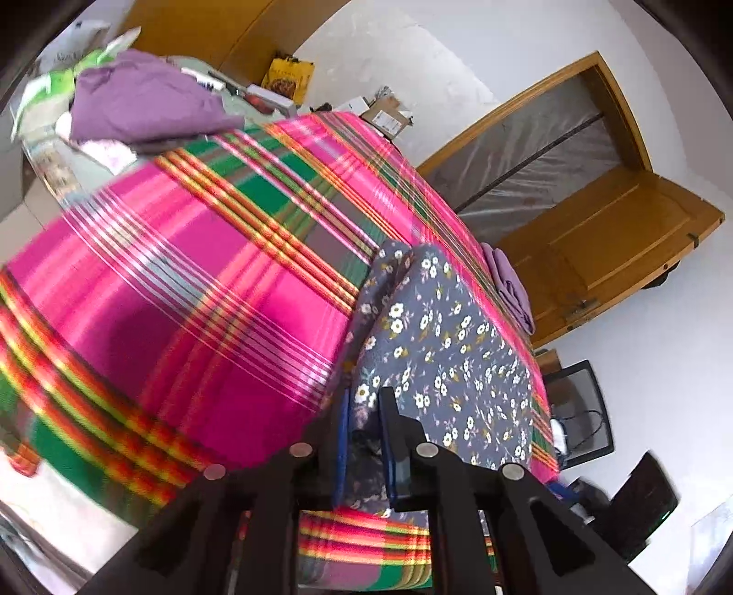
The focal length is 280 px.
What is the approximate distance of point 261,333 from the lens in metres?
0.13

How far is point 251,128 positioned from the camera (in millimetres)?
208

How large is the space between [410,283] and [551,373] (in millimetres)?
1188

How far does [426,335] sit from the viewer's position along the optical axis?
0.17 meters

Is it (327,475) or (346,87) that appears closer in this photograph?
(327,475)

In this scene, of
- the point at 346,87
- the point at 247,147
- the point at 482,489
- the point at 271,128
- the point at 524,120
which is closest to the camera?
the point at 482,489

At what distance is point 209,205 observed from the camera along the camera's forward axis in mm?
139

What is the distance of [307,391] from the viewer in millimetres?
135

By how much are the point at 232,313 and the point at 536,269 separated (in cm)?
161.9

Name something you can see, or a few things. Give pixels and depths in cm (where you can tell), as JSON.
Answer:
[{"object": "pink plaid bedspread", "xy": [183, 284], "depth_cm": 11.1}, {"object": "floral cloth", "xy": [449, 348], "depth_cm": 18.6}, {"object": "door", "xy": [609, 247]}]

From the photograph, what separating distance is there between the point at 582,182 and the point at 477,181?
2.745 feet

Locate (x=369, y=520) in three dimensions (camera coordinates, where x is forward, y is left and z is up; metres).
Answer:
(0.118, -0.003, -0.104)

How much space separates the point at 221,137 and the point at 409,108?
4.448ft

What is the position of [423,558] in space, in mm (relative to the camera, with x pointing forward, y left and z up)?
(124, -37, -147)

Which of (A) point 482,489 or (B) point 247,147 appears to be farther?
(B) point 247,147

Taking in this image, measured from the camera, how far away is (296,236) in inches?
7.24

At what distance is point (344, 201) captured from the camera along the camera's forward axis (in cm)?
26.1

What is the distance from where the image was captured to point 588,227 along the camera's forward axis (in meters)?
1.15
